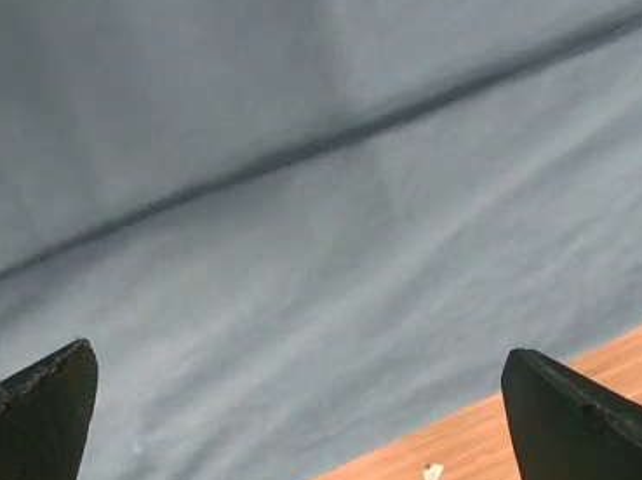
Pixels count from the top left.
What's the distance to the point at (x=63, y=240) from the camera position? 17.9 centimeters
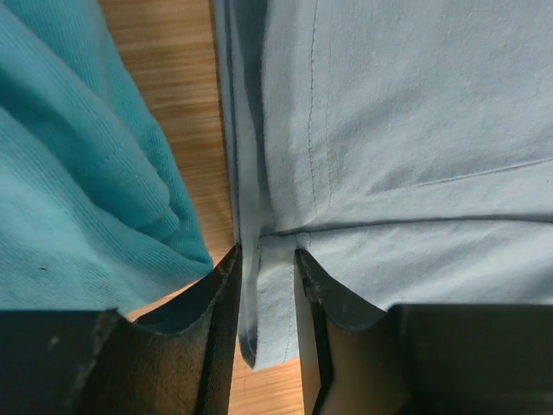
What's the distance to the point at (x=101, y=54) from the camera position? 7.6 centimeters
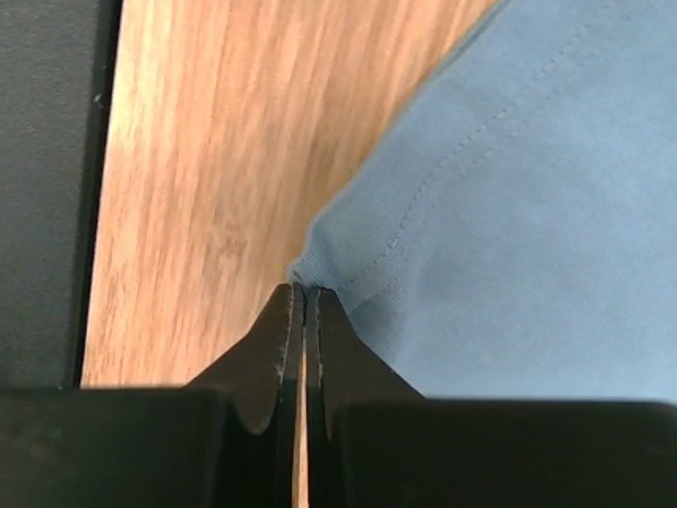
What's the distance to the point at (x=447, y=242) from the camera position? 16.0 centimeters
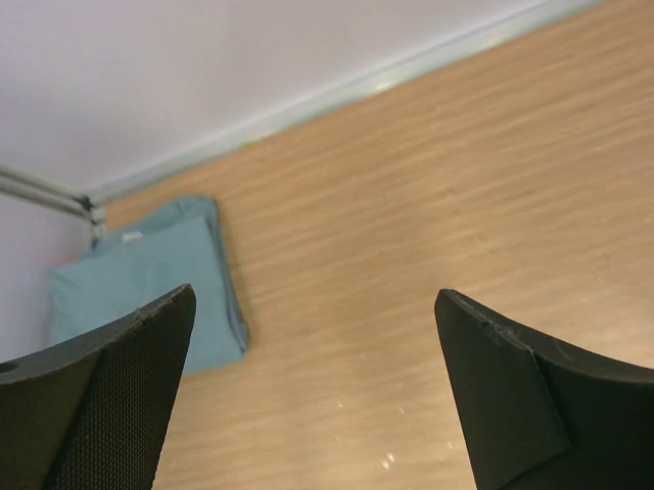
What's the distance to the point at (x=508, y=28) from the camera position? 49.5 centimeters
